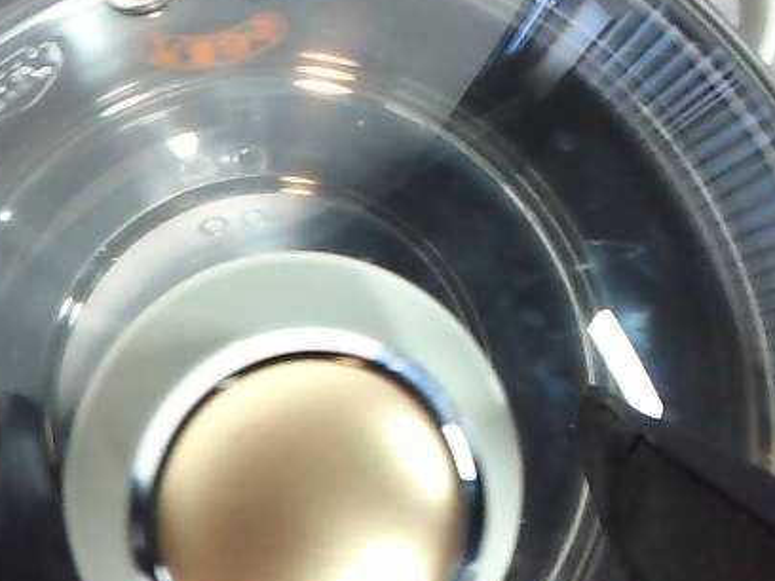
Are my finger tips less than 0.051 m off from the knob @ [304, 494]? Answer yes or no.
Yes
